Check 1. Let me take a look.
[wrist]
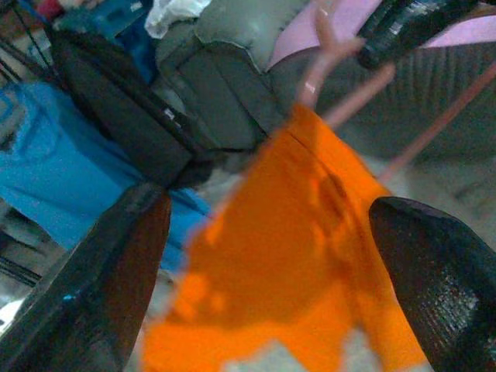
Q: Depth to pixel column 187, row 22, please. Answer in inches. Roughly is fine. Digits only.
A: 37
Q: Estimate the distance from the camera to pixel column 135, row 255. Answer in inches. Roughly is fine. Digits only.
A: 3
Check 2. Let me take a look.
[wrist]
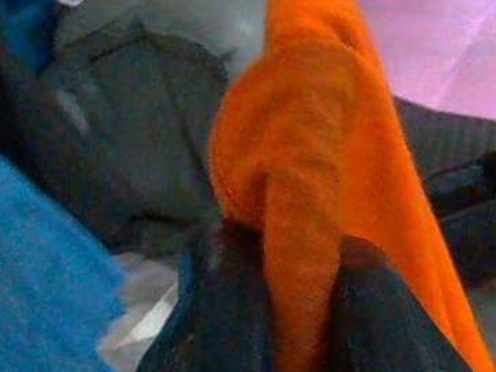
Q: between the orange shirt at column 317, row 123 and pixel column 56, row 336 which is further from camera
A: pixel column 56, row 336
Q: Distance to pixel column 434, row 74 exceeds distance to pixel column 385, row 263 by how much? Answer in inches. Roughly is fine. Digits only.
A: 29
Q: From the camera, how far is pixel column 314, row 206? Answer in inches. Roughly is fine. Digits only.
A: 3
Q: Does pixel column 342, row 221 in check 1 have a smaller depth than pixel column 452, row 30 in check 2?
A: Yes.
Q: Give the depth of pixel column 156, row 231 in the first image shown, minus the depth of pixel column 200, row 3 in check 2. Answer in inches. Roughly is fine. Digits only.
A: -32
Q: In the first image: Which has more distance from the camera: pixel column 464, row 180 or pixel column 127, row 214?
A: pixel column 464, row 180
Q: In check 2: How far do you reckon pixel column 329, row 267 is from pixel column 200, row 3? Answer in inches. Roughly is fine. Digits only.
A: 35
